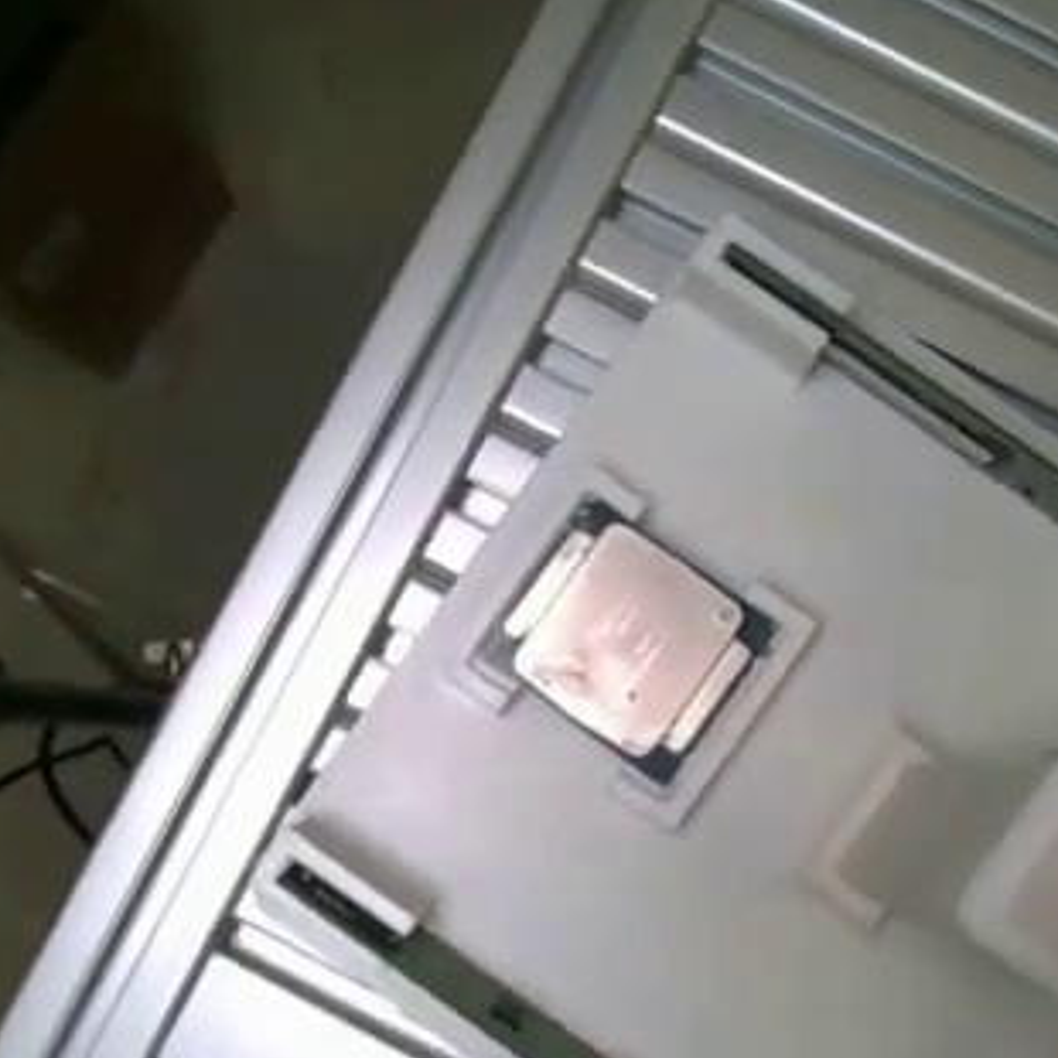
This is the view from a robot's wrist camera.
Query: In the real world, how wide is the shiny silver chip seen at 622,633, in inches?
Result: 2 in.
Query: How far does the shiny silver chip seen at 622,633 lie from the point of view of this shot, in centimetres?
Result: 30 cm.
